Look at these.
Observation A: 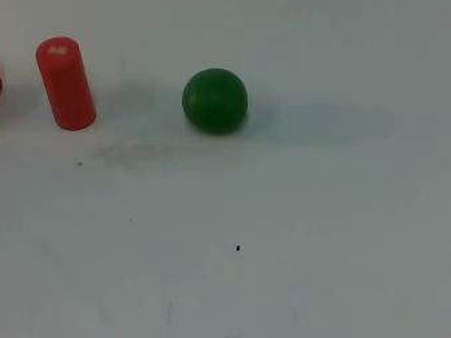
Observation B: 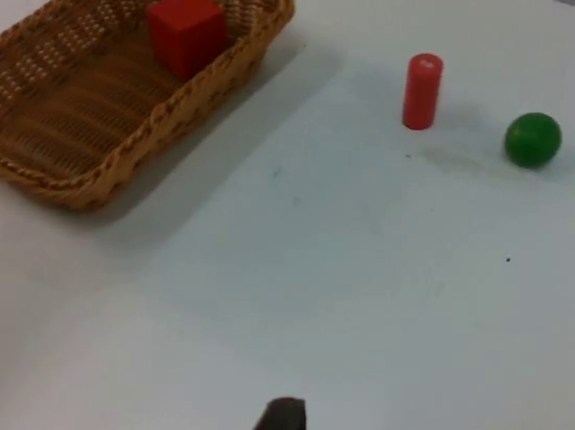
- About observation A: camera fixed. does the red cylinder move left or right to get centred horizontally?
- right
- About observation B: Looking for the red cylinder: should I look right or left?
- right
